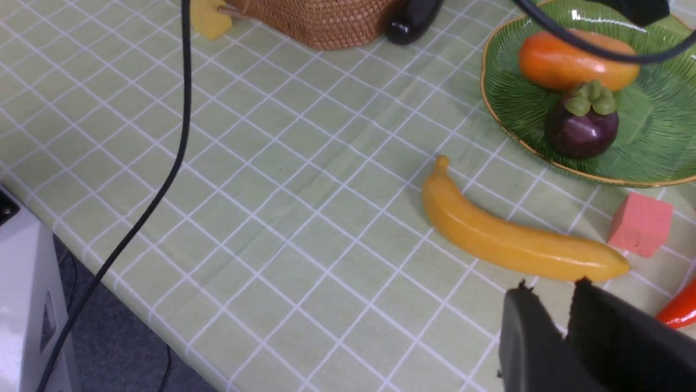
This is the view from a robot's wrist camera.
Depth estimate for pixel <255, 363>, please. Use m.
0.395 meters
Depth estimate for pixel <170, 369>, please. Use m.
1.162 meters
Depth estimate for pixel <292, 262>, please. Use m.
0.442 meters
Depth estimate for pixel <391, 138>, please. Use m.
0.513 meters
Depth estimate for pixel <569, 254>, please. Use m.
0.396 meters
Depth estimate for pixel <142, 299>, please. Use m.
0.433 meters
